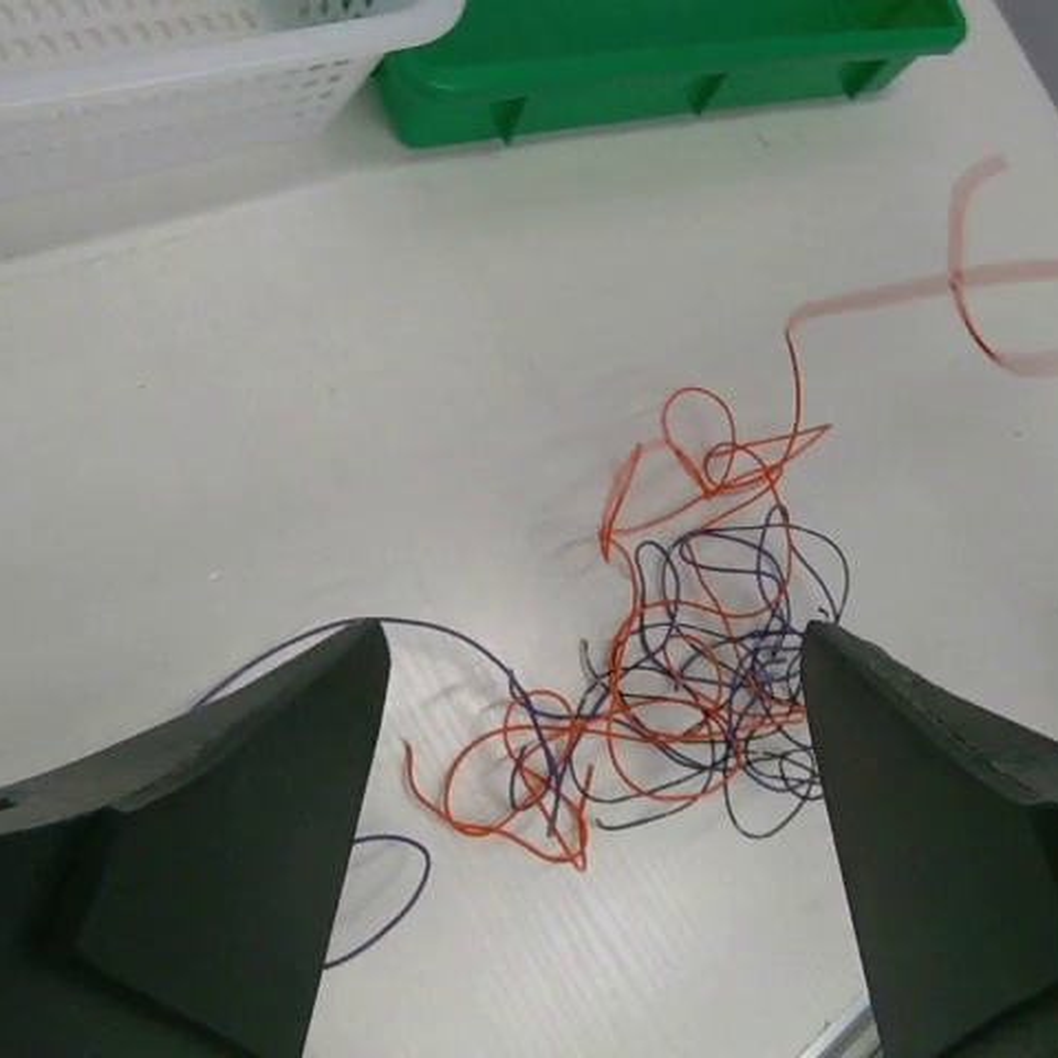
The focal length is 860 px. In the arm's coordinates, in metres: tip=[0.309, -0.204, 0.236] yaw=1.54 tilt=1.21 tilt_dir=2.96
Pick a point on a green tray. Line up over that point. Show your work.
Green tray: pixel (523, 67)
Going straight down, the gripper lands at: (362, 742)
Offset right in the image ≈ 0.039 m
Offset up in the image ≈ 0.291 m
Image right, in the arm's axes = (cos(yaw), sin(yaw)) = (cos(1.54), sin(1.54)) = (0.031, 1.000)
Image up, in the arm's axes = (-sin(yaw), cos(yaw)) = (-1.000, 0.031)
Move = offset right * image right + offset up * image up = 0.039 * (0.031, 1.000) + 0.291 * (-1.000, 0.031) = (-0.290, 0.048) m
Target = tip + move = (0.309, -0.204) + (-0.290, 0.048) = (0.019, -0.156) m
Length of the move = sqrt((-0.290)^2 + 0.048^2) = 0.294 m
Already lined up (within 0.02 m)? 0.294 >= 0.02, so no
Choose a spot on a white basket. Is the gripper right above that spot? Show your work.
White basket: pixel (18, 98)
Going straight down, the gripper lands at: (362, 742)
Offset right in the image ≈ -0.128 m
Offset up in the image ≈ 0.174 m
Image right, in the arm's axes = (cos(yaw), sin(yaw)) = (cos(1.54), sin(1.54)) = (0.031, 1.000)
Image up, in the arm's axes = (-sin(yaw), cos(yaw)) = (-1.000, 0.031)
Move = offset right * image right + offset up * image up = -0.128 * (0.031, 1.000) + 0.174 * (-1.000, 0.031) = (-0.178, -0.123) m
Target = tip + move = (0.309, -0.204) + (-0.178, -0.123) = (0.131, -0.327) m
Length of the move = sqrt((-0.178)^2 + (-0.123)^2) = 0.216 m
Lined up (within 0.02 m)? 0.216 >= 0.02, so no
